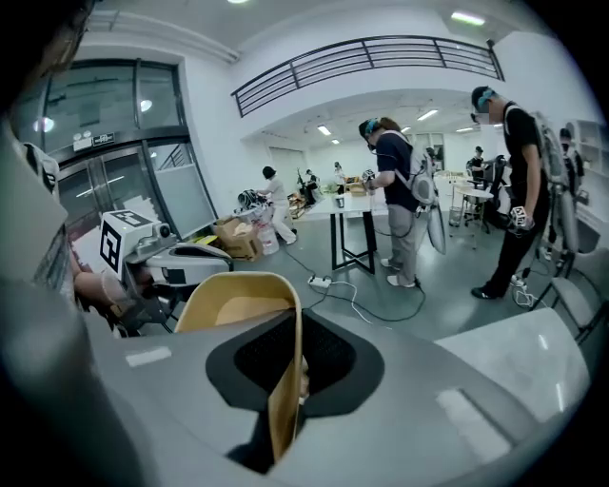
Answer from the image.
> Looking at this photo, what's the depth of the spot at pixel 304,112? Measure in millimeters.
2352 millimeters
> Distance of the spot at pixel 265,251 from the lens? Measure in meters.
2.391 meters
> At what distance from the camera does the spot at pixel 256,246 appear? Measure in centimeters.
231.4 centimeters
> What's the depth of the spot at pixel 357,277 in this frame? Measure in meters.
1.402 meters
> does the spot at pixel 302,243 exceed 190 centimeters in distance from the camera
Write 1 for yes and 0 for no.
1
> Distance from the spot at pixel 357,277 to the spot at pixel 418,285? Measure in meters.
0.586 meters
